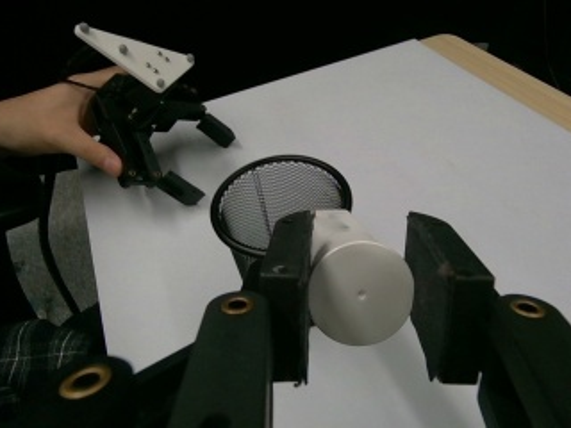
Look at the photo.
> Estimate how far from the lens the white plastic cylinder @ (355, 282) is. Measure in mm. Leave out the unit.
88
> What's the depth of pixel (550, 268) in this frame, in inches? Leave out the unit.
11.8
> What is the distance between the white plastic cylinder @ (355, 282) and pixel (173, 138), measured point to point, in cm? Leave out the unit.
43.3
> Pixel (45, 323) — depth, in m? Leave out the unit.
0.371
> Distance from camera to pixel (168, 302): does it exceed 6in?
Yes
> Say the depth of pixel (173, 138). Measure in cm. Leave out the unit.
48.0
